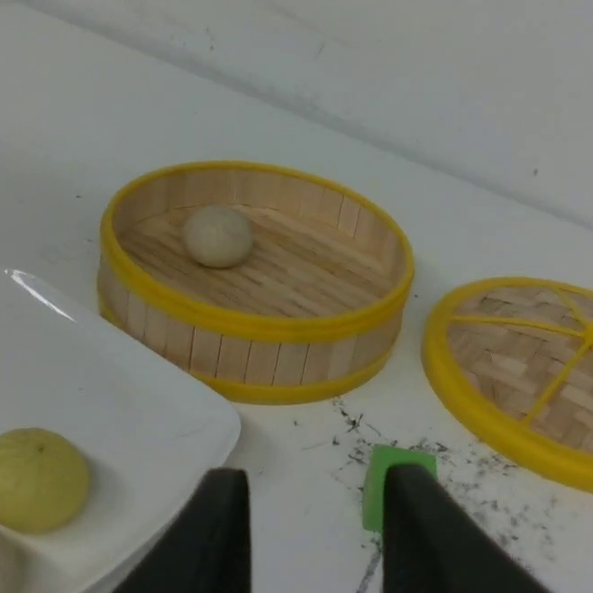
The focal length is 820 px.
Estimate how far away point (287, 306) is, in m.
0.568
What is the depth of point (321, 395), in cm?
53.3
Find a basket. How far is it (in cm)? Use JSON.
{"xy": [279, 324], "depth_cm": 48.8}
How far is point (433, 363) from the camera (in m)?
0.567
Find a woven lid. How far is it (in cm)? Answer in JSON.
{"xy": [568, 378], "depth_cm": 54.3}
